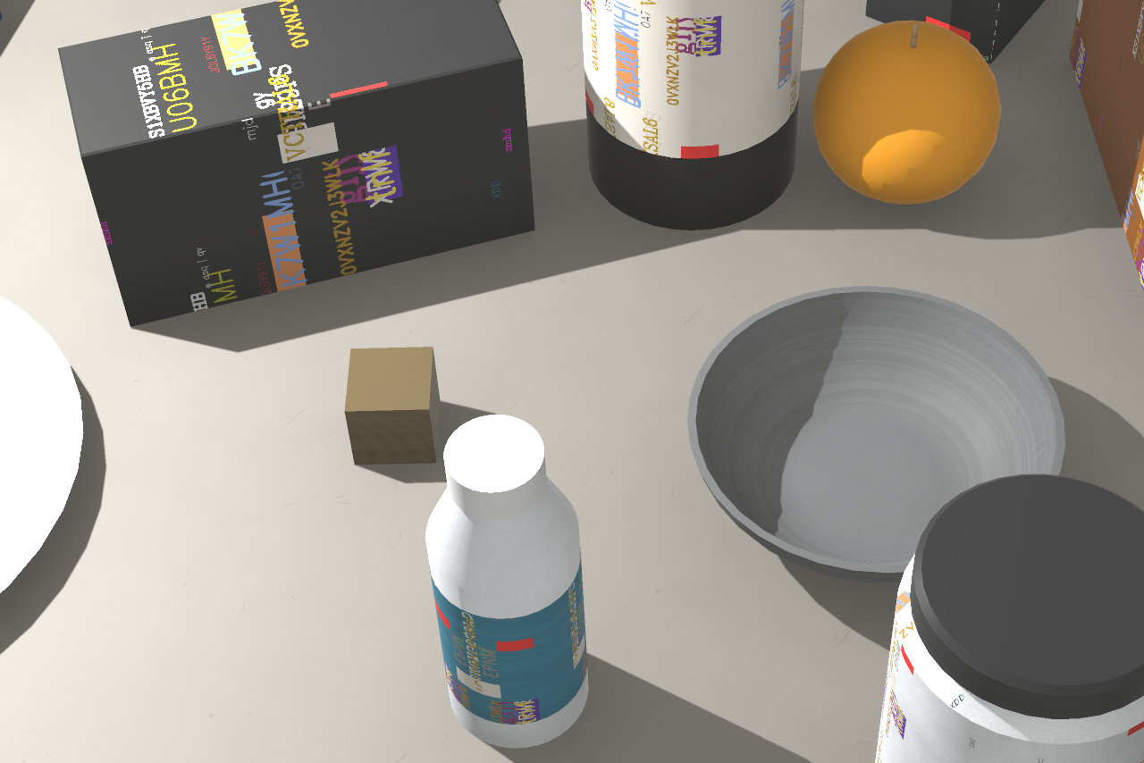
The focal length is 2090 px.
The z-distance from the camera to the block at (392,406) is 762mm.
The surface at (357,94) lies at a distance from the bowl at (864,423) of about 227mm.
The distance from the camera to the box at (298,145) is 792mm.
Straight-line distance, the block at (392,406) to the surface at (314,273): 104mm.
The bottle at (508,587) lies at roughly 633mm from the camera.
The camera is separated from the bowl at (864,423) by 782mm.
